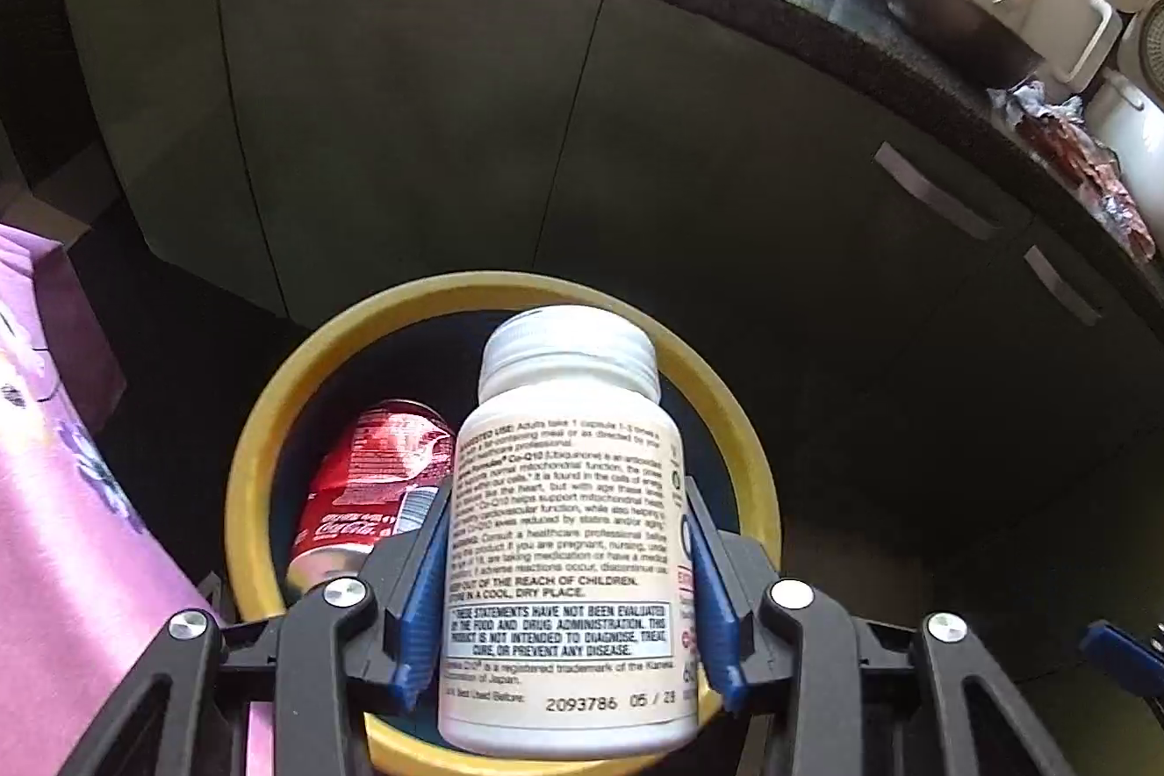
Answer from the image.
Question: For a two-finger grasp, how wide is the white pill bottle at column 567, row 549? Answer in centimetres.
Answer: roughly 4.1 cm

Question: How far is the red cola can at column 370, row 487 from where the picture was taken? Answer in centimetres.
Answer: roughly 19.9 cm

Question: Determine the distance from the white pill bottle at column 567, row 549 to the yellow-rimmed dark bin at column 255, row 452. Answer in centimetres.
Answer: roughly 15.9 cm

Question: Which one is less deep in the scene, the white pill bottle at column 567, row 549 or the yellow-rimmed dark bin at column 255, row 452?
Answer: the white pill bottle

